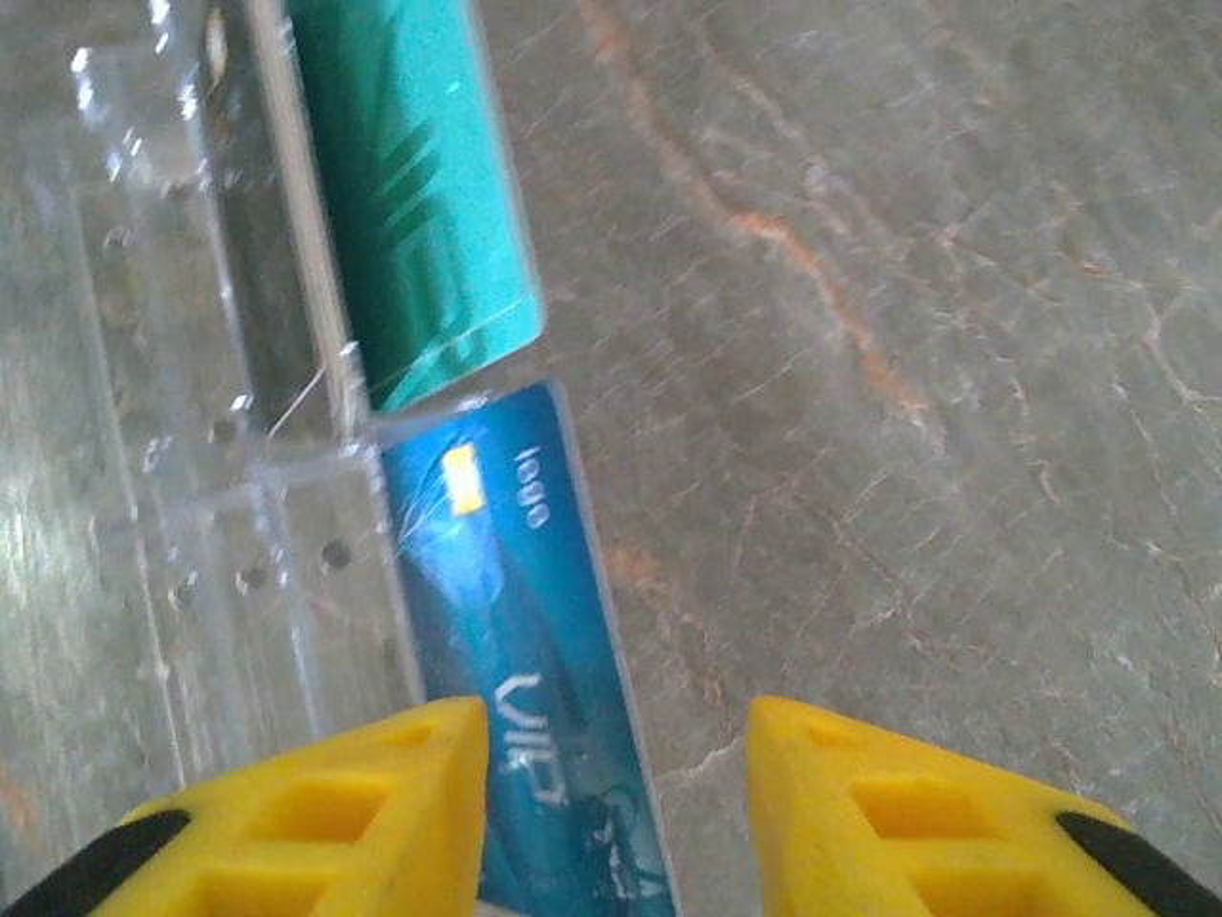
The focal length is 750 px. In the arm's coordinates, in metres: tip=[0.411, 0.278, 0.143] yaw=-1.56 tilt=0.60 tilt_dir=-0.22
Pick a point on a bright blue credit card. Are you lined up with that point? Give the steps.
Bright blue credit card: pixel (514, 660)
Where the gripper would land if lowered vertically: (606, 711)
Offset right in the picture ≈ -0.013 m
Offset up in the picture ≈ 0.005 m
Picture right, in the arm's axes = (cos(yaw), sin(yaw)) = (cos(-1.56), sin(-1.56)) = (0.011, -1.000)
Picture up, in the arm's axes = (-sin(yaw), cos(yaw)) = (1.000, 0.011)
Move = offset right * picture right + offset up * picture up = -0.013 * (0.011, -1.000) + 0.005 * (1.000, 0.011) = (0.005, 0.013) m
Target = tip + move = (0.411, 0.278) + (0.005, 0.013) = (0.416, 0.291) m
Length of the move = sqrt(0.005^2 + 0.013^2) = 0.014 m
Lined up (within 0.02 m)? 0.014 < 0.02, so yes
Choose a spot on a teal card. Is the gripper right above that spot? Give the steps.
Teal card: pixel (411, 211)
Where the gripper would land if lowered vertically: (606, 711)
Offset right in the picture ≈ -0.032 m
Offset up in the picture ≈ 0.079 m
Picture right, in the arm's axes = (cos(yaw), sin(yaw)) = (cos(-1.56), sin(-1.56)) = (0.011, -1.000)
Picture up, in the arm's axes = (-sin(yaw), cos(yaw)) = (1.000, 0.011)
Move = offset right * picture right + offset up * picture up = -0.032 * (0.011, -1.000) + 0.079 * (1.000, 0.011) = (0.079, 0.033) m
Target = tip + move = (0.411, 0.278) + (0.079, 0.033) = (0.490, 0.311) m
Length of the move = sqrt(0.079^2 + 0.033^2) = 0.086 m
Lined up (within 0.02 m)? 0.086 >= 0.02, so no
